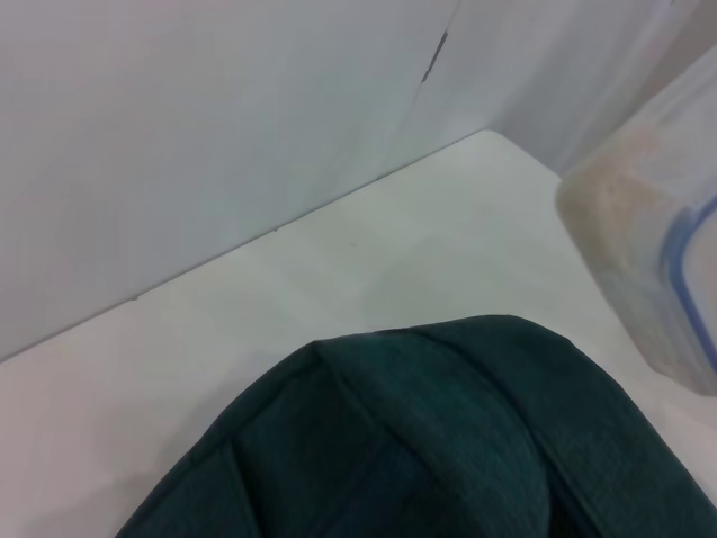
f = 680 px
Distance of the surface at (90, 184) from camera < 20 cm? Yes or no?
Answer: No
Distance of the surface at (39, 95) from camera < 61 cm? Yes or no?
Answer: Yes
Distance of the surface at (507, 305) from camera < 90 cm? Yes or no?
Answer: Yes
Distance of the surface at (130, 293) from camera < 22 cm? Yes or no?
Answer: No
